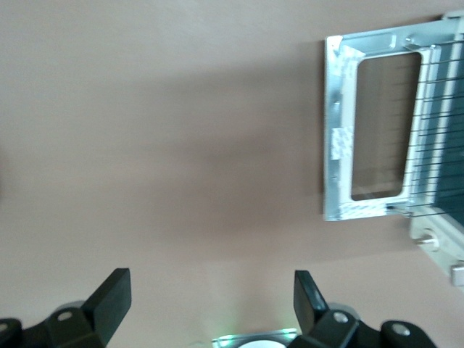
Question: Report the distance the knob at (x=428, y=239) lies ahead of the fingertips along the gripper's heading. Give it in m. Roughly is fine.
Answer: 0.27 meters

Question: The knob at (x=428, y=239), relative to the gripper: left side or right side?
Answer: right

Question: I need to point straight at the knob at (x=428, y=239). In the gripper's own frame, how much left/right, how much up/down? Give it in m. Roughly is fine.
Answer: 0.31 meters right and 0.09 meters down

